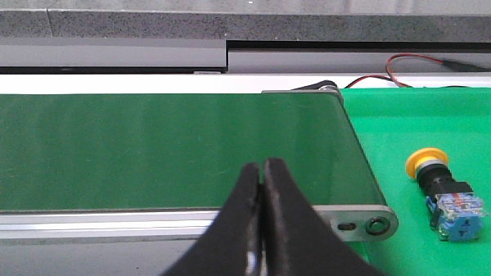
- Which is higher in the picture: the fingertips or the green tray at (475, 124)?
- The green tray at (475, 124)
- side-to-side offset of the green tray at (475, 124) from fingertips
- Right: 0.247 metres
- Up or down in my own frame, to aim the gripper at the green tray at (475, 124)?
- Down
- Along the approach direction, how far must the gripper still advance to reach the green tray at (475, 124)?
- ~0.330 metres
